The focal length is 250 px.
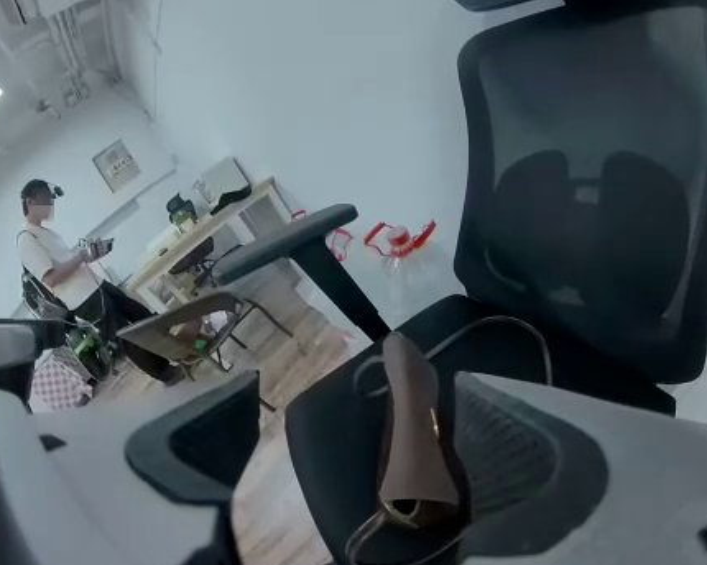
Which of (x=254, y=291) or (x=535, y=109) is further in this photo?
(x=254, y=291)

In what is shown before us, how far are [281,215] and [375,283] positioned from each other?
0.994 metres

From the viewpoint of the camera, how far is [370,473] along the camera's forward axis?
307mm

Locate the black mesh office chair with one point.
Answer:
(599,169)

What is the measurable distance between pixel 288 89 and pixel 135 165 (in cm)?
311.9

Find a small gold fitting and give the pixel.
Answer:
(438, 422)

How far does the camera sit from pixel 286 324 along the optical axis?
4.997ft

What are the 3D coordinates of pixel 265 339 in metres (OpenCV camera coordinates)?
(-0.550, 0.364, 1.501)

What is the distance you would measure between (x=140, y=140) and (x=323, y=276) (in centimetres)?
376.7

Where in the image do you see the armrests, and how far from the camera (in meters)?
[291,242], 0.366 meters

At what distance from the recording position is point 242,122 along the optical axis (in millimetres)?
1126

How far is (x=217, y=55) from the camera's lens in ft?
2.697

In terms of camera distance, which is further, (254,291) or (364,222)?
(254,291)

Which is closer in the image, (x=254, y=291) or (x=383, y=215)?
(x=383, y=215)

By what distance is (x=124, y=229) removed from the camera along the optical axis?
8.179 ft

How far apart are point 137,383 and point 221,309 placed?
193.6cm

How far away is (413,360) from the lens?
248 mm

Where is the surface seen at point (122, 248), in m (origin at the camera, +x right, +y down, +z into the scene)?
(-3.065, -0.360, 2.535)

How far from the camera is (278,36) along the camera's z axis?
604mm

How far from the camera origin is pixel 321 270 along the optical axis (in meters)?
0.425
